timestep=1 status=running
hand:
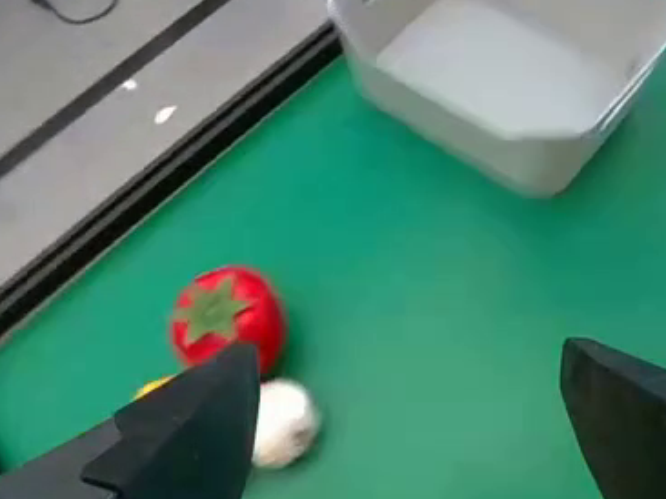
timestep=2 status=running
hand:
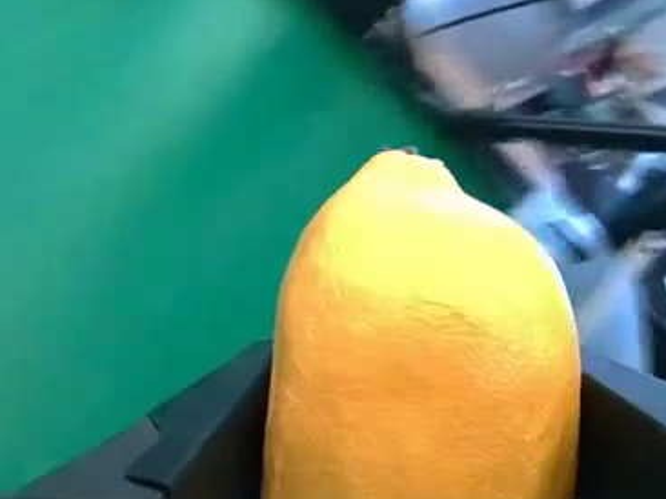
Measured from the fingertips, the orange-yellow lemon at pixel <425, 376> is 3.7 centimetres away.
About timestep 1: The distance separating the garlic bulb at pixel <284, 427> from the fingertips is 23.0 centimetres.
